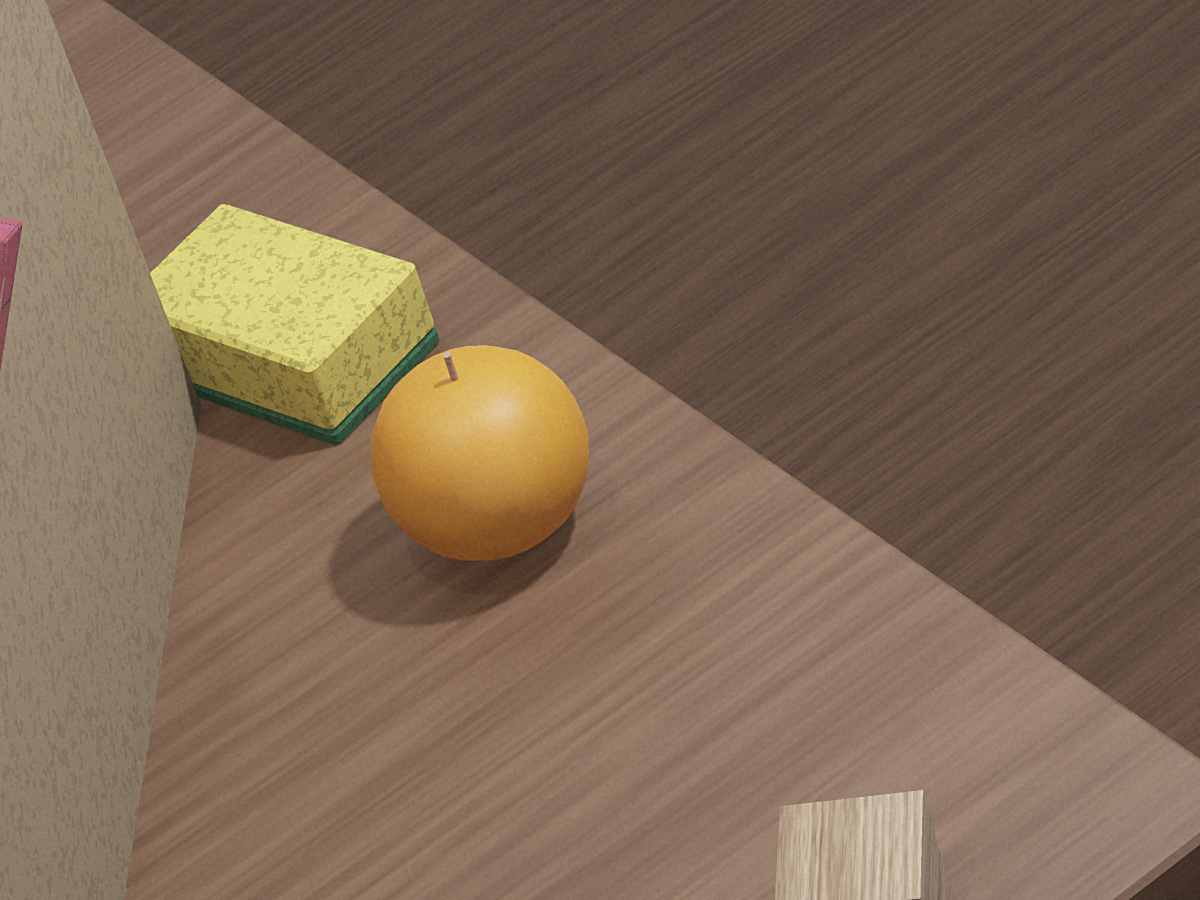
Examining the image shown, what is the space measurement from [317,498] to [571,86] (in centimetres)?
154.8

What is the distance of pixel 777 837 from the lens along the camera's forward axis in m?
1.44

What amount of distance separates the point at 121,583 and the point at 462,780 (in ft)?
0.43

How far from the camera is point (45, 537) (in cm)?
145.5

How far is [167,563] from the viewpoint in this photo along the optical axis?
1.58m

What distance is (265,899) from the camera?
146.6 cm

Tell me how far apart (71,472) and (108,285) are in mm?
92

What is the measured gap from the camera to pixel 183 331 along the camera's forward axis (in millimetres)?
1627

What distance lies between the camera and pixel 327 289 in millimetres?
1622

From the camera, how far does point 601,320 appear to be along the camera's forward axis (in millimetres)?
2941

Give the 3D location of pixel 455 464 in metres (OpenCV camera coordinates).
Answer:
(-0.045, 0.005, 1.512)

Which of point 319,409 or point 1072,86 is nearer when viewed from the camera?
point 319,409

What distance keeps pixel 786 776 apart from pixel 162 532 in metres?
0.25

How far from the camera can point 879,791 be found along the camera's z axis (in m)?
1.44

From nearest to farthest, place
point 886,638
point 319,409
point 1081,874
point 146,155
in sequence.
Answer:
point 1081,874 → point 886,638 → point 319,409 → point 146,155

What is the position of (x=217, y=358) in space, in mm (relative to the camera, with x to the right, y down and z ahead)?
(-128, -31, 1625)

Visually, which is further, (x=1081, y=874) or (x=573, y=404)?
(x=573, y=404)

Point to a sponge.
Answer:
[292, 321]
